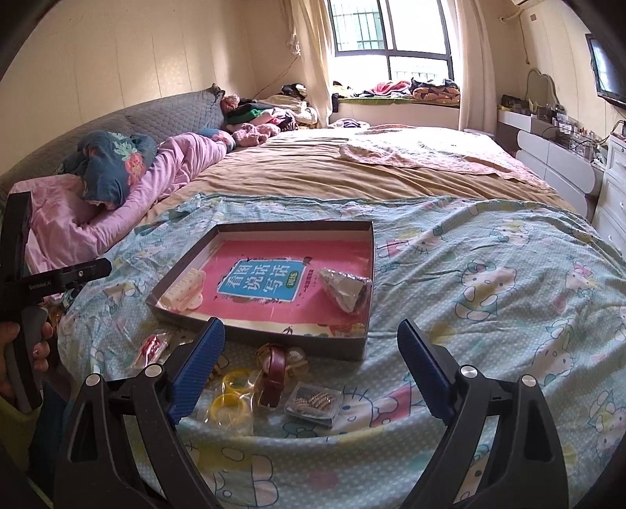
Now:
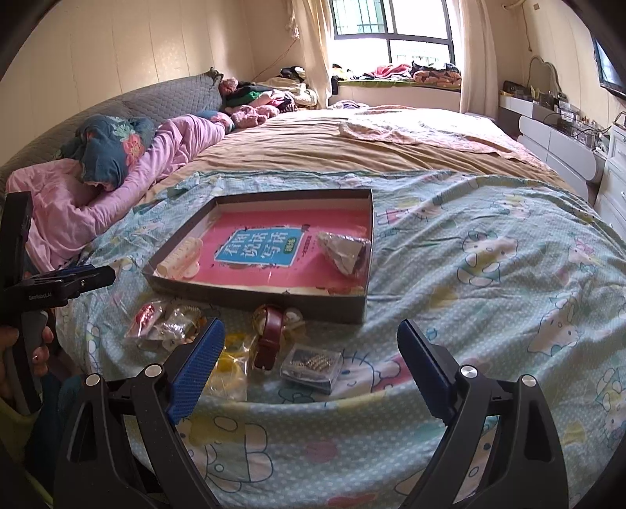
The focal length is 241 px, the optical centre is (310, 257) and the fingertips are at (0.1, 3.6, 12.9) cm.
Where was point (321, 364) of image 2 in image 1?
[323, 402]
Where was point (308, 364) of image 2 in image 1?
[311, 402]
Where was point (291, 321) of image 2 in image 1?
[294, 359]
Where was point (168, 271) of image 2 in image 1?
[172, 303]
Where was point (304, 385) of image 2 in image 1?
[307, 421]
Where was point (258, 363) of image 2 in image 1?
[263, 401]
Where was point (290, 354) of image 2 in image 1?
[293, 392]
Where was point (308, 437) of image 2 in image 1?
[311, 467]
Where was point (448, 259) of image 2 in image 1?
[447, 294]
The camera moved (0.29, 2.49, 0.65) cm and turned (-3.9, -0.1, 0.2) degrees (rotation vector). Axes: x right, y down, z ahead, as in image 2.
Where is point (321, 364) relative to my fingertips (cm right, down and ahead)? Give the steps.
In image 1: (323, 402)
Lens distortion: too large to triangulate
Depth ~ 17.7 cm
Right of the camera ~ 0.9 cm
Down from the camera ~ 8.5 cm
Offset = (right, down, depth) - fingertips = (0.9, 8.5, 17.7) - (0.1, 3.6, 12.9) = (0.8, 4.9, 4.8) cm
Between the fingers? no
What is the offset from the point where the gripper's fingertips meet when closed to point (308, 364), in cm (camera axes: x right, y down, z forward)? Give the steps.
In image 1: (311, 402)
Lens distortion: too large to triangulate
Depth ~ 17.9 cm
Right of the camera ~ -0.2 cm
Down from the camera ~ 8.5 cm
Offset = (right, down, depth) - fingertips = (-0.2, 8.5, 17.9) - (0.1, 3.6, 12.9) = (-0.3, 4.9, 5.0) cm
Between the fingers? no
